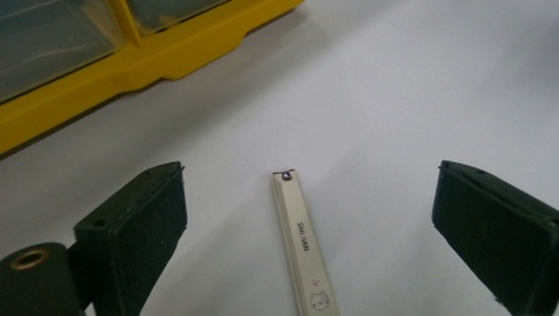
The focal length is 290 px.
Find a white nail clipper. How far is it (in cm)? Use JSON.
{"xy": [315, 298], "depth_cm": 10.7}
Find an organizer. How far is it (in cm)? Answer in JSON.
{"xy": [87, 49], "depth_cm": 14.1}
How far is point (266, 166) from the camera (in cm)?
14.8
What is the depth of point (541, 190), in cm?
14.9
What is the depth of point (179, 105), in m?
0.166
